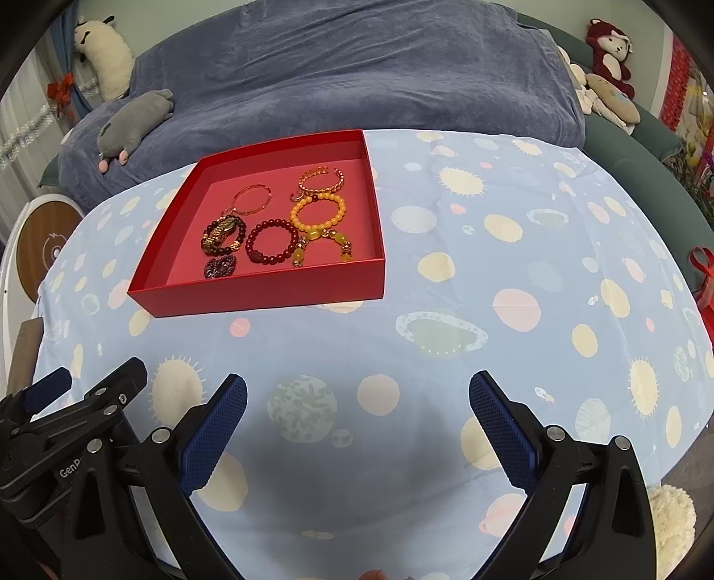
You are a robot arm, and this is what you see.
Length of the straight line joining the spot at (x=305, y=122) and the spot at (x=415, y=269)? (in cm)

72.8

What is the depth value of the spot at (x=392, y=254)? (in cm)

25.4

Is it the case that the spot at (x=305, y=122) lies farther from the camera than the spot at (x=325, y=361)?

Yes.

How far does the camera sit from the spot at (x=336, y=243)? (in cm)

26.5

